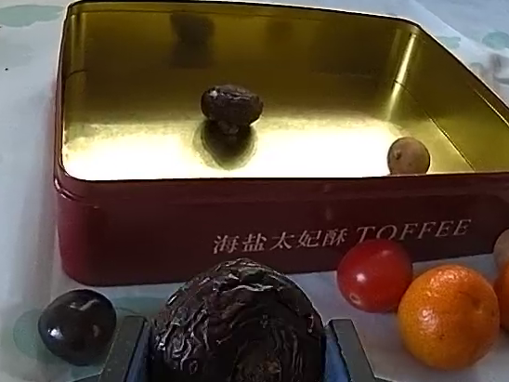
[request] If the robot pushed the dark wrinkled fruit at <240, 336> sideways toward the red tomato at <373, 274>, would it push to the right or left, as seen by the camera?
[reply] Right.
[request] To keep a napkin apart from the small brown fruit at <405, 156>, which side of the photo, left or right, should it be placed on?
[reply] Left.
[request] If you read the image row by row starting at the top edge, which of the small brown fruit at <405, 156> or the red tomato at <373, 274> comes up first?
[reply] The small brown fruit.
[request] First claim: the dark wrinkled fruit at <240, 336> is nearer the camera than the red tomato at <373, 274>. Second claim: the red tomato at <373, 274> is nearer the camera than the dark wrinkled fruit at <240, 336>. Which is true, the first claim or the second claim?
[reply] The first claim.
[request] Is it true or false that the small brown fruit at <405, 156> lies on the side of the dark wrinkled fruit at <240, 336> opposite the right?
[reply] False.
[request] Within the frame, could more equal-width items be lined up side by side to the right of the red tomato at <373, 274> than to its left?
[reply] No.
